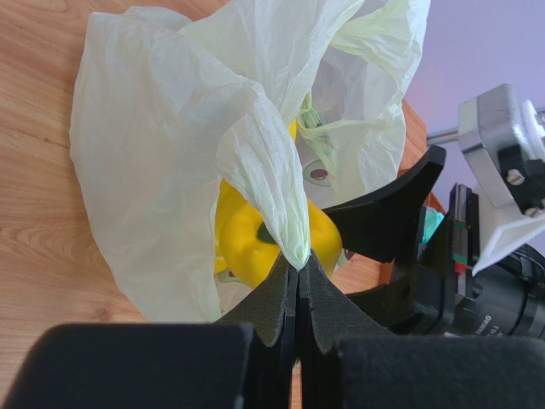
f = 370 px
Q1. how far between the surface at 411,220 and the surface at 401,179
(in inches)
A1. ~1.2 inches

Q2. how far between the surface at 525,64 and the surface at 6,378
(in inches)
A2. ~38.0 inches

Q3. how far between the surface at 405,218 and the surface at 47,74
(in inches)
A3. ~12.6 inches

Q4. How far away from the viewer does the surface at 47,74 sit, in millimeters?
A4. The depth is 332 millimeters.

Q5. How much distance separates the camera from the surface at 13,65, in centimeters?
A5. Estimated at 31.5 centimeters.

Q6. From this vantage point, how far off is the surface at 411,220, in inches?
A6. Somewhere near 9.4 inches.

